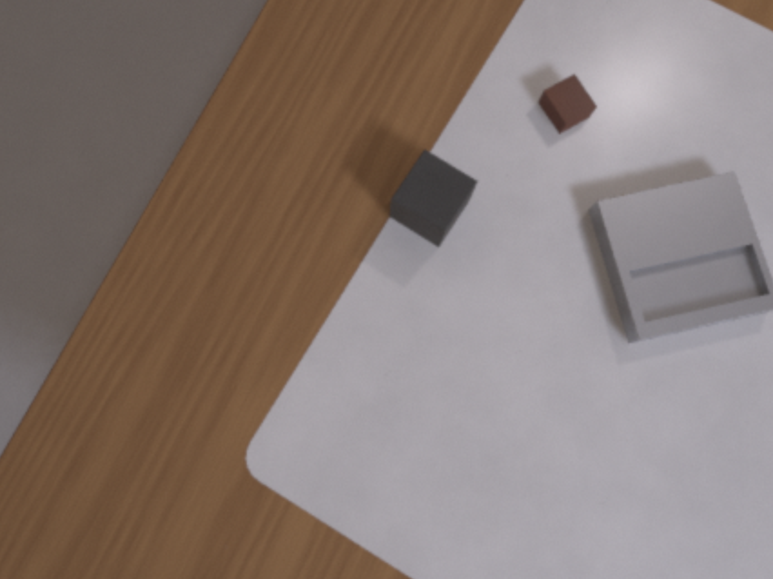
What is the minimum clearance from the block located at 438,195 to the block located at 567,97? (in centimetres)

8

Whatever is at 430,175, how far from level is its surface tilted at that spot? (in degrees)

0

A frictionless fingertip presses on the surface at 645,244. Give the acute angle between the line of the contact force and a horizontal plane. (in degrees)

90

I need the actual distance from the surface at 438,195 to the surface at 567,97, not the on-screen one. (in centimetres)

13

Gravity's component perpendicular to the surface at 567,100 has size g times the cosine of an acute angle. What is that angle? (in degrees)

0

